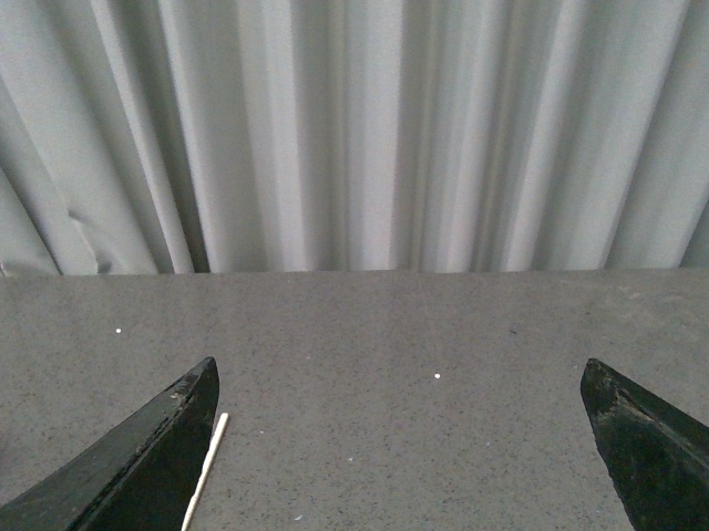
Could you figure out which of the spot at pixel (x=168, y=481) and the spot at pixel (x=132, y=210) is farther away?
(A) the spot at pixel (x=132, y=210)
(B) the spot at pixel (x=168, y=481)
(A)
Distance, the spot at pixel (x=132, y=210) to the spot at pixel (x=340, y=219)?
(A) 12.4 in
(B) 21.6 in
(A)
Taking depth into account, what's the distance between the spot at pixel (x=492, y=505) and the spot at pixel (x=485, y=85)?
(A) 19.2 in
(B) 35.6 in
(A)
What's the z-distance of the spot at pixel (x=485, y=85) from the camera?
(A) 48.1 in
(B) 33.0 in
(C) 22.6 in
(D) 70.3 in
(C)
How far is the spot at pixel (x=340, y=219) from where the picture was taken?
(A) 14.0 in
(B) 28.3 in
(B)
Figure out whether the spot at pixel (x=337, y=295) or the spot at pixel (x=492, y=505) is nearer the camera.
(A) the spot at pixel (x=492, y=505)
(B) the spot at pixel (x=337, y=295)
(A)
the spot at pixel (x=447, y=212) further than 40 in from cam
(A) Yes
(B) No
(B)
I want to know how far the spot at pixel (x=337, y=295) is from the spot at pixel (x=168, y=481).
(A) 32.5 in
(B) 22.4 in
(B)
